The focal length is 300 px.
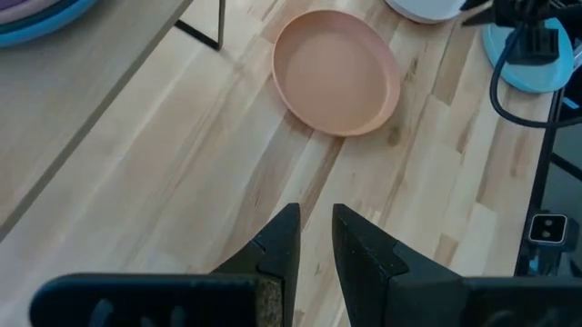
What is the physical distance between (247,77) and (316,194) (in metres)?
0.176

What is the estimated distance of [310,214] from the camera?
1.210 feet

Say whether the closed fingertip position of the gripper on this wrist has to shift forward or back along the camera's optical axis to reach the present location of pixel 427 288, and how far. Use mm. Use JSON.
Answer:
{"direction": "back", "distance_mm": 63}

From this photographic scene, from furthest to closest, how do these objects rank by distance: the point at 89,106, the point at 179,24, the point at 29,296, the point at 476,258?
the point at 476,258 > the point at 179,24 > the point at 29,296 > the point at 89,106

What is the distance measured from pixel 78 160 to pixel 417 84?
463 millimetres

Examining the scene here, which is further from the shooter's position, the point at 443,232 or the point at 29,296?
the point at 443,232

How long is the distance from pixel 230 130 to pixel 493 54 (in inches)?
17.89

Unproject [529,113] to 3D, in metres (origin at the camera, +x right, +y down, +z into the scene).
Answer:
(0.408, -0.091, 0.502)

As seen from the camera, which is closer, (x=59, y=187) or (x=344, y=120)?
(x=59, y=187)

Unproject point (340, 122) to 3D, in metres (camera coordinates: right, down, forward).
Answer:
(0.066, -0.060, 0.406)

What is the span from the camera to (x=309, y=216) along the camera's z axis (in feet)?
1.208

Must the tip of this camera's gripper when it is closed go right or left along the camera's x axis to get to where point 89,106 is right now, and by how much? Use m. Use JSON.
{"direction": "left", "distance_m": 0.144}

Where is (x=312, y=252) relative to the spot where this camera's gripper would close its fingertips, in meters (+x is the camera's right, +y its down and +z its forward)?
(0.014, 0.086, 0.250)

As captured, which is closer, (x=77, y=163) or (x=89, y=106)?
(x=89, y=106)

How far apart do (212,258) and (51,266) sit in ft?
0.511

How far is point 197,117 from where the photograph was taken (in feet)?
1.171

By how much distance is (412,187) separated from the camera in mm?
414

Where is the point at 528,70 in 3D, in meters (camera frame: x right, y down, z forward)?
(0.419, -0.170, 0.518)

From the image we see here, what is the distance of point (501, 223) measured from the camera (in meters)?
0.441

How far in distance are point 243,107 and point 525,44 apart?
0.321 metres

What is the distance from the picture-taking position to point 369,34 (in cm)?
43.3

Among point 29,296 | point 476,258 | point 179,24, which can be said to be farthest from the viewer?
point 476,258

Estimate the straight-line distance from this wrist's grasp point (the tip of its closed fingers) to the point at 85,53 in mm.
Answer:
199

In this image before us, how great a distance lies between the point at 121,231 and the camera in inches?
12.30

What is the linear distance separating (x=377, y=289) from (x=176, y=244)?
0.304m

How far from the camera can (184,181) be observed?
0.339 m

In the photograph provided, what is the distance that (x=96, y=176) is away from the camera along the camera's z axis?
1.039ft
